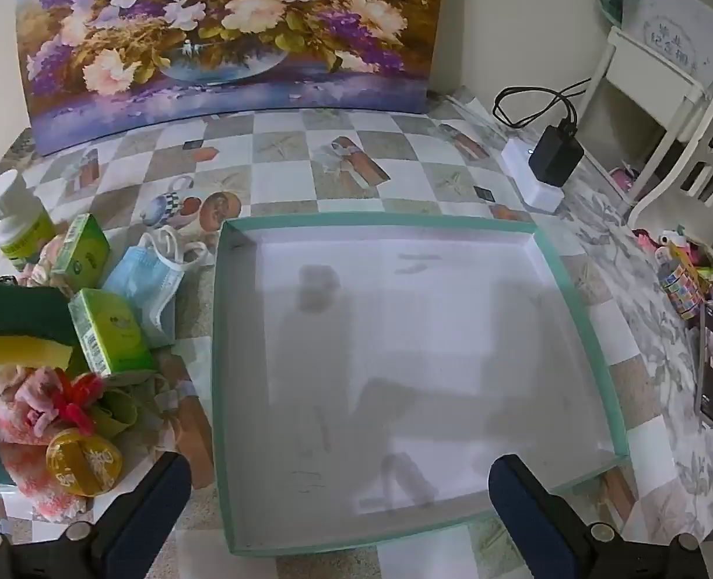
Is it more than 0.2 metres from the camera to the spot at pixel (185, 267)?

Yes

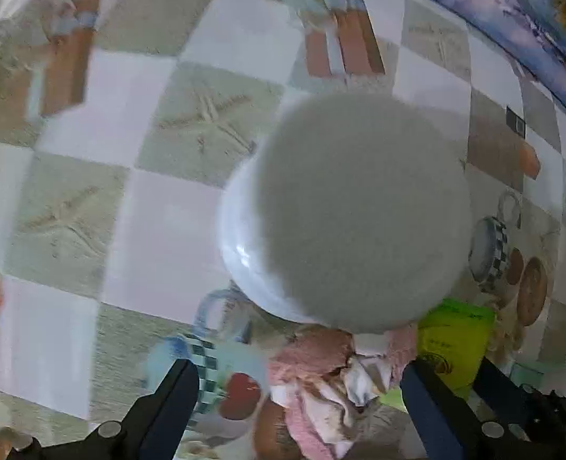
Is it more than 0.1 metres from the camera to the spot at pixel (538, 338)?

Yes

